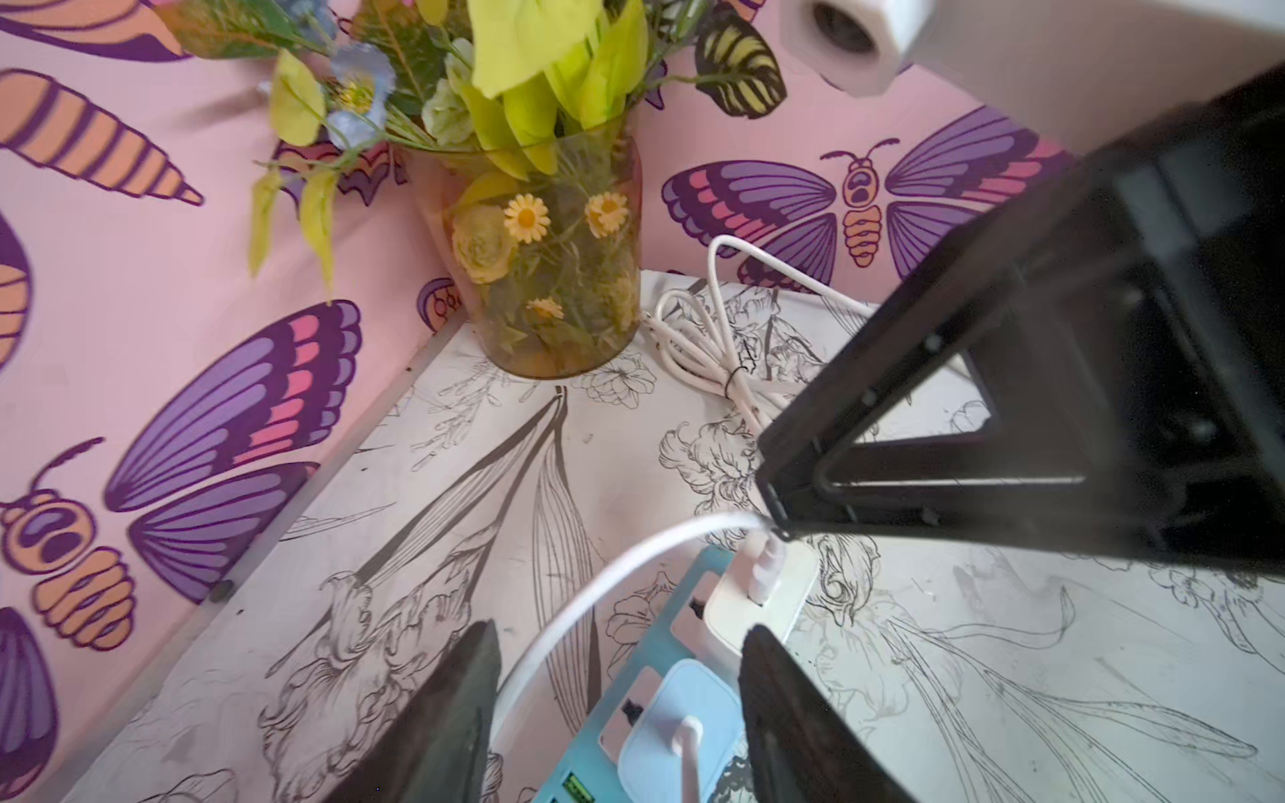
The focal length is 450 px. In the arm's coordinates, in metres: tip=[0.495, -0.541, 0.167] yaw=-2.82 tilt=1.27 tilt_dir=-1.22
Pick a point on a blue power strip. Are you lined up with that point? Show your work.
Blue power strip: pixel (586, 776)
Spot straight below the gripper: (641, 733)
Offset right in the picture ≈ -0.024 m
Offset up in the picture ≈ -0.005 m
Picture right, in the arm's axes = (cos(yaw), sin(yaw)) = (cos(-2.82), sin(-2.82)) = (-0.949, -0.316)
Picture up, in the arm's axes = (-sin(yaw), cos(yaw)) = (0.316, -0.949)
Move = offset right × picture right + offset up × picture up = -0.024 × (-0.949, -0.316) + (-0.005) × (0.316, -0.949) = (0.021, 0.012) m
Goal = tip + move = (0.495, -0.541) + (0.021, 0.012) = (0.516, -0.529) m
Length of the move = √(0.021² + 0.012²) = 0.024 m
Lined up (within 0.02 m)? 0.024 ≥ 0.02, so no
